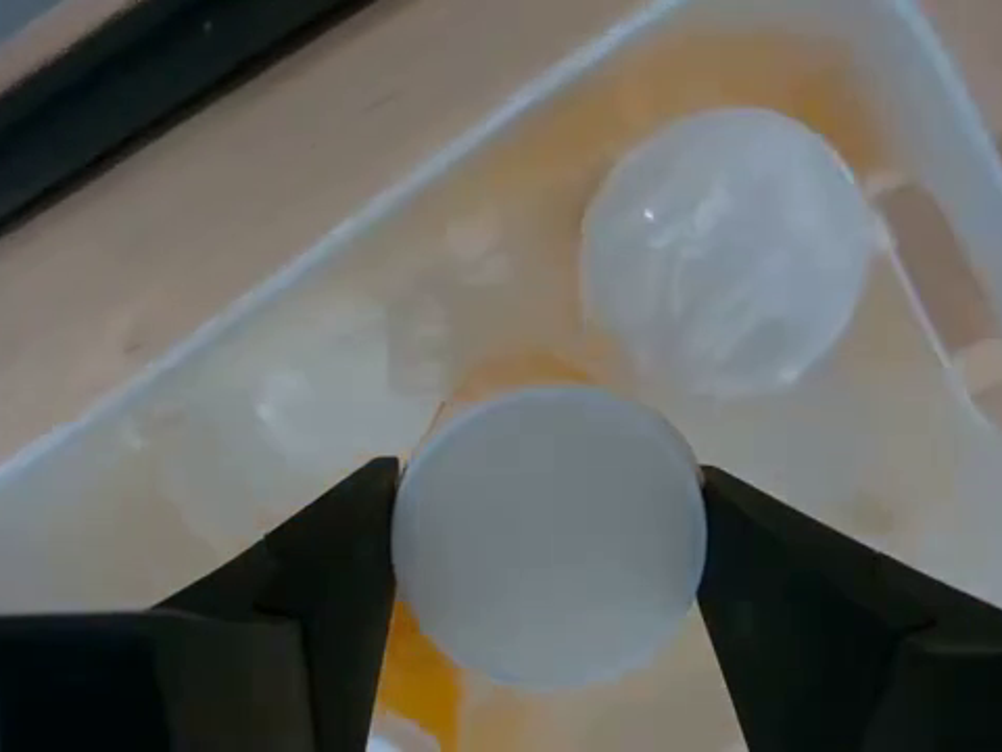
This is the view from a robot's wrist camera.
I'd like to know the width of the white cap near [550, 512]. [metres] 0.042 metres
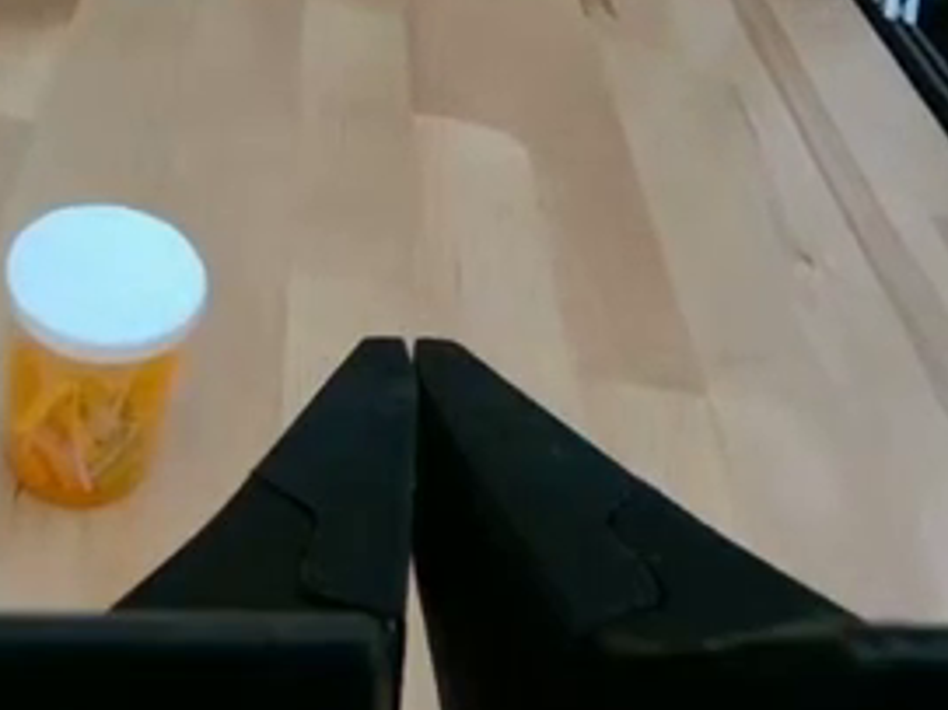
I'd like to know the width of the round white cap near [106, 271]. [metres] 0.044 metres
